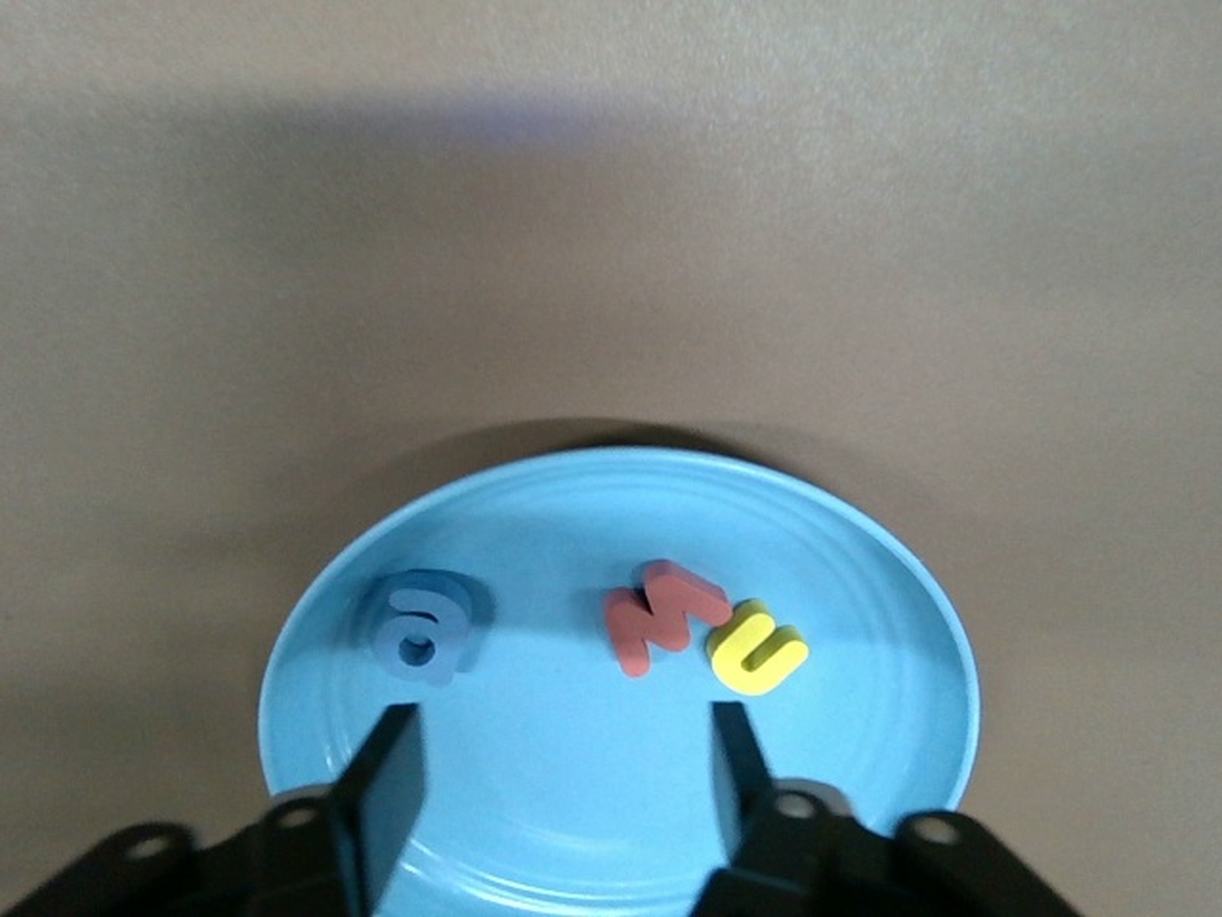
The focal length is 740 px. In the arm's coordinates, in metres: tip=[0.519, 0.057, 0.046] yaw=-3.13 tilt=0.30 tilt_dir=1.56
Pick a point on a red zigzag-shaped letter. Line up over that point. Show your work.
Red zigzag-shaped letter: at (659, 616)
Going straight down, the gripper lands at: (575, 611)
Gap right in the image ≈ 0.023 m
Gap up in the image ≈ 0.003 m
Image right, in the arm's axes = (cos(yaw), sin(yaw)) = (cos(-3.13), sin(-3.13)) = (-1.000, -0.012)
Image up, in the arm's axes = (-sin(yaw), cos(yaw)) = (0.012, -1.000)
Move = gap right × image right + gap up × image up = 0.023 × (-1.000, -0.012) + 0.003 × (0.012, -1.000) = (-0.023, -0.003) m
Target = tip + move = (0.519, 0.057) + (-0.023, -0.003) = (0.496, 0.054) m
Length of the move = √((-0.023)² + (-0.003)²) = 0.023 m
Lined up already (within 0.02 m)? 0.023 ≥ 0.02, so no
